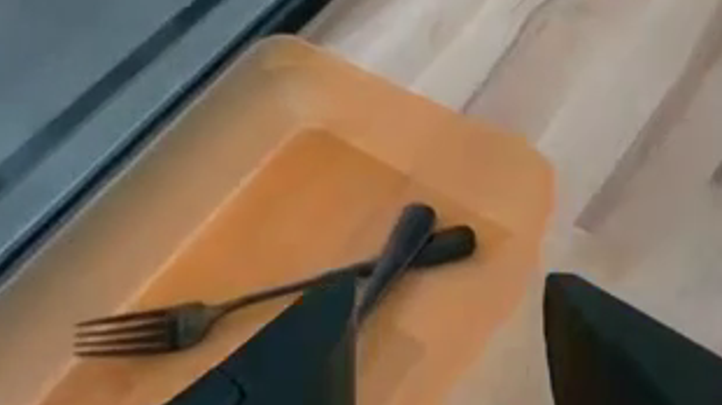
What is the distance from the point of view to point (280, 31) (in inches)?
19.82

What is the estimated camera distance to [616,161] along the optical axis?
1.327ft

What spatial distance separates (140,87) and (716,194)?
5.431ft

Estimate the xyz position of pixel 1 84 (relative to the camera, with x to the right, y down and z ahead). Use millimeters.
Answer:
(-927, -305, 1958)

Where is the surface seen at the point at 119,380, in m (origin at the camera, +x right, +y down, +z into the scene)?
(-0.124, 0.091, 0.395)

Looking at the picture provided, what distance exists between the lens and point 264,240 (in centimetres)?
42.4

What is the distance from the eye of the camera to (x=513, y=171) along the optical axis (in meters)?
0.358

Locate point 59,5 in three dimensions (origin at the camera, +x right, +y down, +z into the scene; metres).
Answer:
(-0.831, -0.544, 2.084)

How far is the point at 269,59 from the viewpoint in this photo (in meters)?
0.418

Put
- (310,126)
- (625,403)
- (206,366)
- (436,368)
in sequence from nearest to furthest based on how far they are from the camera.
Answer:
1. (625,403)
2. (436,368)
3. (206,366)
4. (310,126)

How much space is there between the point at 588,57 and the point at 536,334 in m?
0.181

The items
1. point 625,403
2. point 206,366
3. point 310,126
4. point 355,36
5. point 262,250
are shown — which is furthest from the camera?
point 355,36

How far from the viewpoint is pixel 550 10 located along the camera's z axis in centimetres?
47.4

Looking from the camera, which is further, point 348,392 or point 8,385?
point 8,385

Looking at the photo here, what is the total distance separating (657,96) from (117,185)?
0.298 meters

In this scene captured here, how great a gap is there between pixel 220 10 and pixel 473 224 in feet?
5.479

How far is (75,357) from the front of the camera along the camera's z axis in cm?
40.4

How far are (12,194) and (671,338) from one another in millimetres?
1858

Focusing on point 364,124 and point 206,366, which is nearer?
point 206,366

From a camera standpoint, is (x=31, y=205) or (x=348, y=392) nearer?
(x=348, y=392)

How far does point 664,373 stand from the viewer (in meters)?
0.073

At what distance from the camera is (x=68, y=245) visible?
14.86 inches
